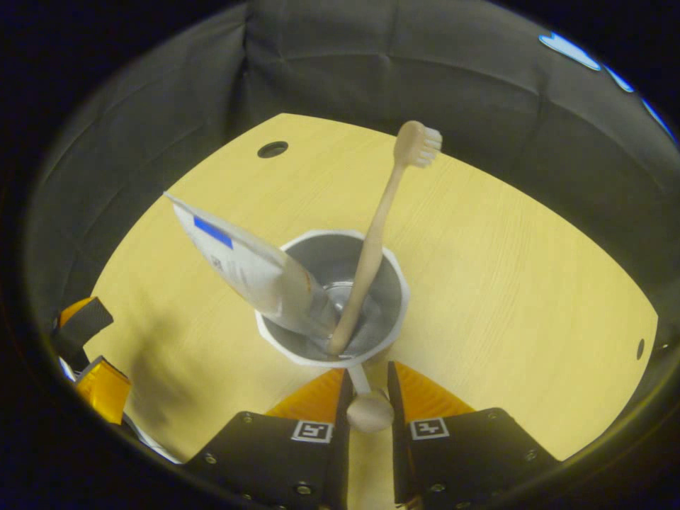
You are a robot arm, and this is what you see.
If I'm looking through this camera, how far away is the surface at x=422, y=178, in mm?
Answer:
282 millimeters
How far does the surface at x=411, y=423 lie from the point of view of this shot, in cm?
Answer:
6.2 centimeters
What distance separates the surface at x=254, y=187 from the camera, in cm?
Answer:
30.1 centimeters
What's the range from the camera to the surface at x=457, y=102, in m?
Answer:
0.297 meters
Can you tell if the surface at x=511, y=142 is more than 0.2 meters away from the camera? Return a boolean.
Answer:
true
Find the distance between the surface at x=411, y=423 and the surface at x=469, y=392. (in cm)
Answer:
14.7 centimeters
